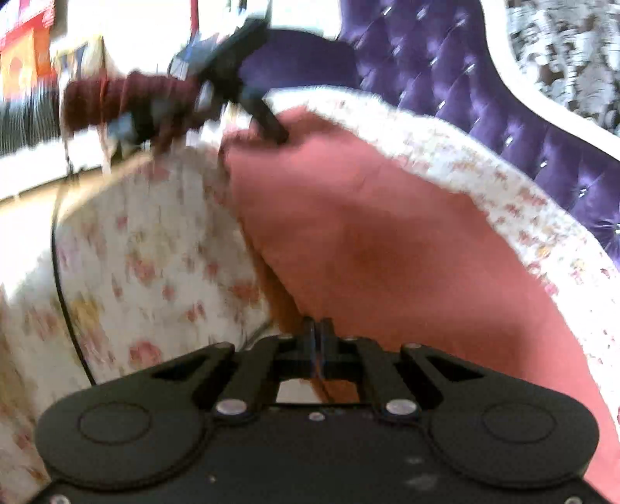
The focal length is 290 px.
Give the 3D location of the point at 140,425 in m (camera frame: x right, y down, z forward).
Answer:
(-0.036, 0.035, 0.043)

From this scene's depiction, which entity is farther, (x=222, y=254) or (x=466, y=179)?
(x=466, y=179)

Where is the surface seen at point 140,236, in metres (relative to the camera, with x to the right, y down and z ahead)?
(-0.159, -0.016, 0.221)

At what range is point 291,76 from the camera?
2.016 feet

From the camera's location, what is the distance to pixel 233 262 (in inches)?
9.11

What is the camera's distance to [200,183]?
284mm

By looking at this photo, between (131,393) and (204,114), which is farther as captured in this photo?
(204,114)

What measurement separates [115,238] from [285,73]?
0.597 metres

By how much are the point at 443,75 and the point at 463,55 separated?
0.075 metres

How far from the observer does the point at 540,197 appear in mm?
364

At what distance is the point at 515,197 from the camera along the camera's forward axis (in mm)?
351

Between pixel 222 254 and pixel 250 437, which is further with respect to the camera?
pixel 222 254

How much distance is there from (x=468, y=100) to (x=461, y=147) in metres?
0.154

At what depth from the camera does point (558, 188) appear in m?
0.372

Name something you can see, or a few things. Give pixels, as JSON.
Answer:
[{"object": "pants", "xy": [368, 240]}]

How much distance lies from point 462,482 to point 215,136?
0.461m

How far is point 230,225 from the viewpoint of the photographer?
0.847ft

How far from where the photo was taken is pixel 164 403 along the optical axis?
0.052 meters
